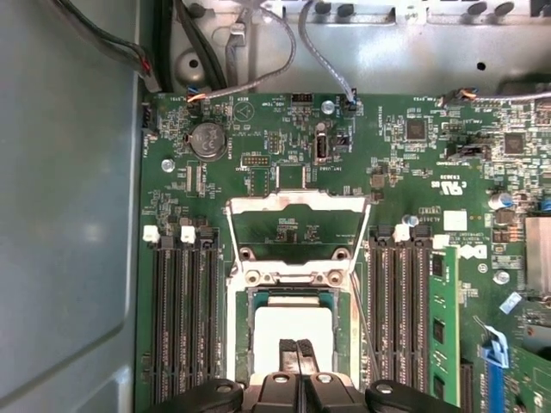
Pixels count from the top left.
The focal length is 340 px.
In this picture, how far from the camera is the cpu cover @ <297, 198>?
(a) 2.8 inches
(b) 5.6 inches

b

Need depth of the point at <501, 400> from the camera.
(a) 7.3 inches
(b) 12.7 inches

a

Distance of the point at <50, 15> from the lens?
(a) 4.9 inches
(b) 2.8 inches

a

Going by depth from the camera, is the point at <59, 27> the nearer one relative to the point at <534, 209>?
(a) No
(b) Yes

b

